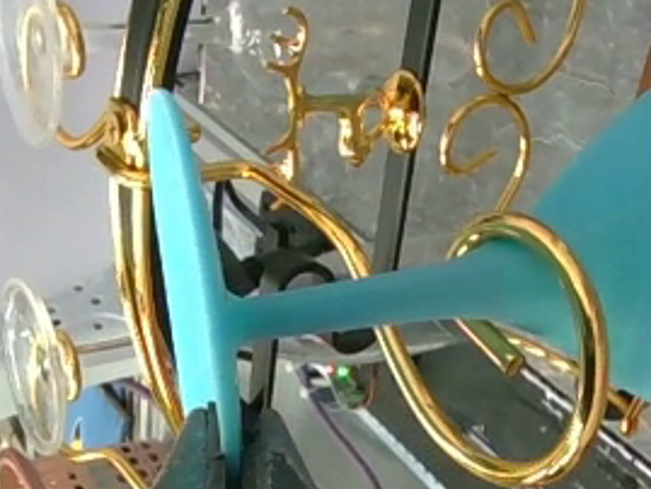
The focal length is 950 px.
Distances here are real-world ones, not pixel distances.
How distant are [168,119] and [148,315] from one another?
9.1 centimetres

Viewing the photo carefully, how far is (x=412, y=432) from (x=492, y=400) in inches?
3.43

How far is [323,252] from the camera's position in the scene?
2.202 ft

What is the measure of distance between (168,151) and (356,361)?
1.715ft

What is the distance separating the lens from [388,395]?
2.137 ft

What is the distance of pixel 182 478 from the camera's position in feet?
0.35

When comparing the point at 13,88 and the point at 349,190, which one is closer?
the point at 13,88

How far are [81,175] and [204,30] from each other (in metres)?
0.19

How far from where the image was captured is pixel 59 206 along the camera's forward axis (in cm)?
88.6

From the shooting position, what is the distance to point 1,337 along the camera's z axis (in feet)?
1.80

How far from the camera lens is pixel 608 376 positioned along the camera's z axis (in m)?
0.15

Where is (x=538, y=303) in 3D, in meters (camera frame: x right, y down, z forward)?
(0.033, 0.010, 0.151)

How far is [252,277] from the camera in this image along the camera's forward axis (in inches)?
24.49

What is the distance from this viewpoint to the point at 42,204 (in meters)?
0.87

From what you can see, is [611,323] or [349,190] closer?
[611,323]

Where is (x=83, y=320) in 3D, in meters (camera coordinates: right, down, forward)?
(-0.147, 0.046, 0.562)

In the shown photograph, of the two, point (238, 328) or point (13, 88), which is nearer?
point (238, 328)

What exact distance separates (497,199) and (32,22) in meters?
0.30

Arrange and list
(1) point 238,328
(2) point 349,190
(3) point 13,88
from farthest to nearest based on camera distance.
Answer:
1. (2) point 349,190
2. (3) point 13,88
3. (1) point 238,328

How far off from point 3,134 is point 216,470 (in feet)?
2.51

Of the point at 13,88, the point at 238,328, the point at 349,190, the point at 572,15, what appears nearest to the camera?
the point at 238,328

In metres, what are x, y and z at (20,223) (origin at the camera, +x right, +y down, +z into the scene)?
(-0.286, -0.019, 0.869)

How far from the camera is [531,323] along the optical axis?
15.3 centimetres
